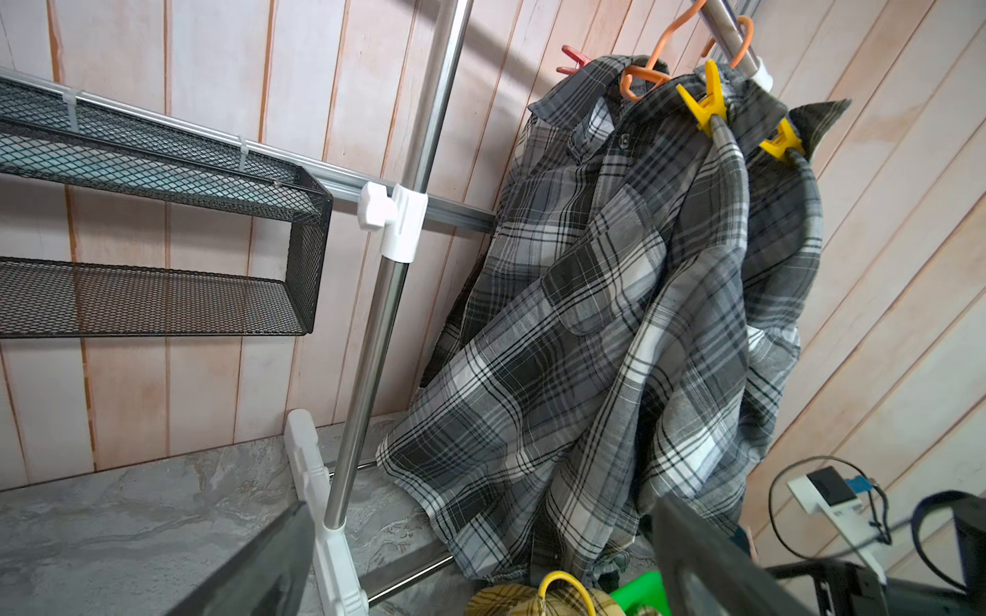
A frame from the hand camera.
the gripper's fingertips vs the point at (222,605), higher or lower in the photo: higher
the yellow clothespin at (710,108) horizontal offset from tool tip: right by 16.6 cm
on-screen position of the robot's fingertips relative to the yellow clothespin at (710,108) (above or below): below
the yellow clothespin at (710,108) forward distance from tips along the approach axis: 22.7 cm
